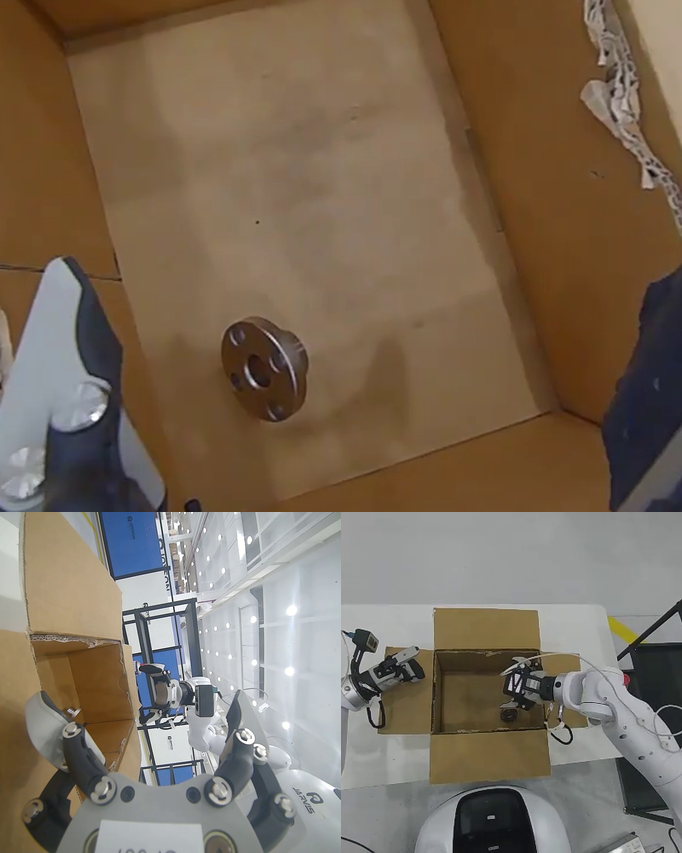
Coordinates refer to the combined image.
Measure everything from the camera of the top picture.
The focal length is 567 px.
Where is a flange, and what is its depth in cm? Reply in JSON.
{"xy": [261, 370], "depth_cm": 29.7}
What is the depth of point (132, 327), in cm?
30.6
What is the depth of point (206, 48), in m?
0.329
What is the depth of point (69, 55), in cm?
31.9
